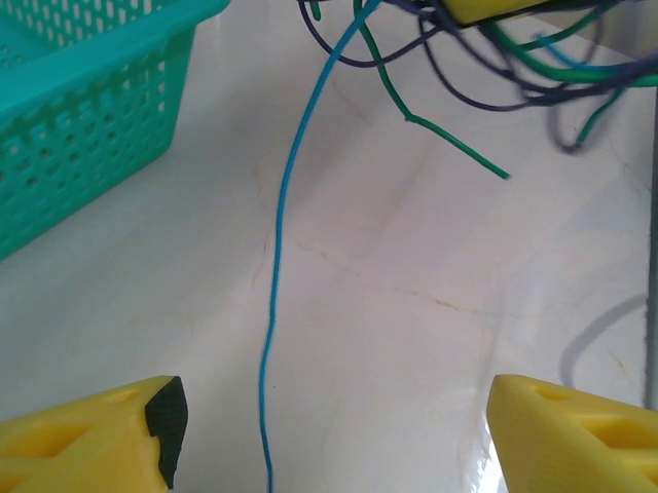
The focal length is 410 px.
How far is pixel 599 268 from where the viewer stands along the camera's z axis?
26.9cm

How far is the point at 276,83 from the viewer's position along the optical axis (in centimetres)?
32.1

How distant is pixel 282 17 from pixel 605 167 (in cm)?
31.6

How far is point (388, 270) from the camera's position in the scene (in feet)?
0.79

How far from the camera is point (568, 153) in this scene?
0.34 m

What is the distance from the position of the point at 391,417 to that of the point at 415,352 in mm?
37

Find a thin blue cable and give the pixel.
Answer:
(276, 278)

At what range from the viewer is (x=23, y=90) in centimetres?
12.8

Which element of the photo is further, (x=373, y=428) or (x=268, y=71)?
(x=268, y=71)

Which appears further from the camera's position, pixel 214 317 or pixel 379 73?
pixel 379 73

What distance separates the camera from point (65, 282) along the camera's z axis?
201 mm

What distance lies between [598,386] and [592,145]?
0.738 ft

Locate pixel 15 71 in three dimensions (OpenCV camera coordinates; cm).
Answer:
(-10.3, -5.7, 13.1)

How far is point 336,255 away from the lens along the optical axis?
239 mm

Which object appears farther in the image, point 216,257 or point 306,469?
point 216,257

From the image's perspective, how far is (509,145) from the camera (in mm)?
329

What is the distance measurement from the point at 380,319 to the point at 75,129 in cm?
17.2

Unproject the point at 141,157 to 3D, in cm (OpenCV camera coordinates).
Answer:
(-11.1, -5.2, 23.6)
